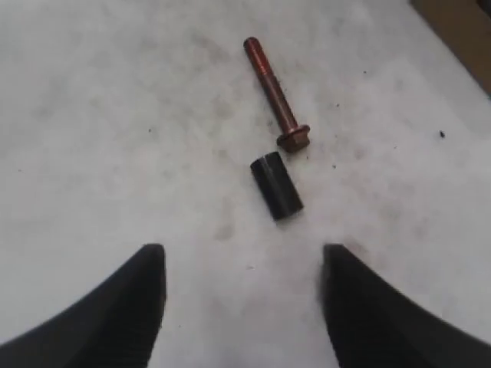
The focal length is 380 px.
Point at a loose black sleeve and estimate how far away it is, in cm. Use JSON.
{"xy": [276, 186], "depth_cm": 21.2}
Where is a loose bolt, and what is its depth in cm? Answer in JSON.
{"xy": [275, 91], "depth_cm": 23.0}
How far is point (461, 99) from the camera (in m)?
0.258
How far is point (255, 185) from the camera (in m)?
0.224
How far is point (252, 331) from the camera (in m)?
0.204
